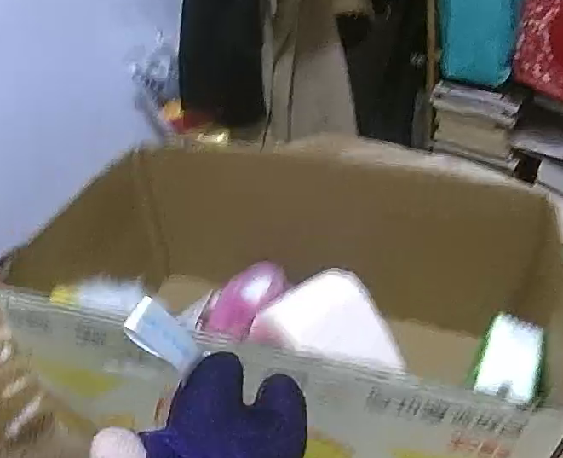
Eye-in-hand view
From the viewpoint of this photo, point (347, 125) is 120.0 cm away.
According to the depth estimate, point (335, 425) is 18.3 cm from the camera.
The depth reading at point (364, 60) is 117.5 cm.
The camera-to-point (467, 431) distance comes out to 16.4 cm.
